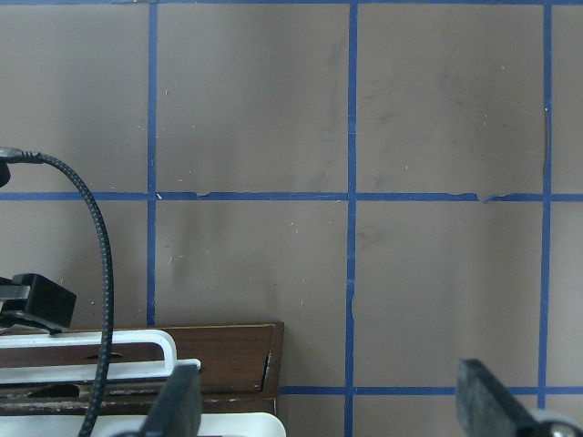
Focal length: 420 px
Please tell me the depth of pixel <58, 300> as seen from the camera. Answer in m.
0.32 m.
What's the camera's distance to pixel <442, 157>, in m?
0.51 m.
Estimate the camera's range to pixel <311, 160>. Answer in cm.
51 cm.
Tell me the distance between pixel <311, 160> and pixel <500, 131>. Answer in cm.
23 cm.
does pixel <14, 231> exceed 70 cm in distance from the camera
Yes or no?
No.
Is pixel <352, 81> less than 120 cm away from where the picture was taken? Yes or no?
Yes.
